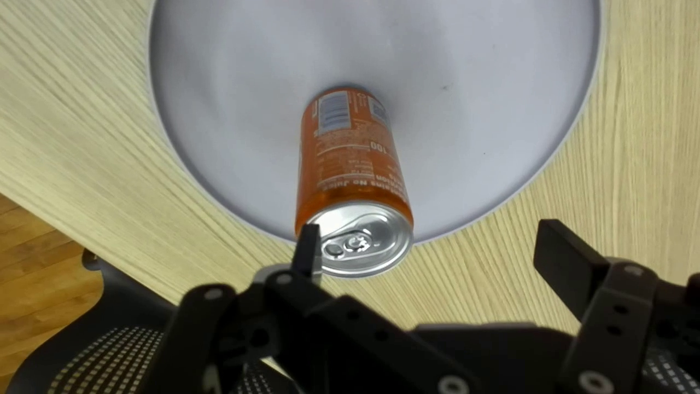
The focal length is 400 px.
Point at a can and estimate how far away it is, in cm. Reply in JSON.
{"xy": [351, 193], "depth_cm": 17.1}
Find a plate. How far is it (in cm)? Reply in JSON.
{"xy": [474, 67], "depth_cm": 24.7}
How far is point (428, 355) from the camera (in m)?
0.08
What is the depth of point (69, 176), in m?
0.27
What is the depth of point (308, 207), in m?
0.18
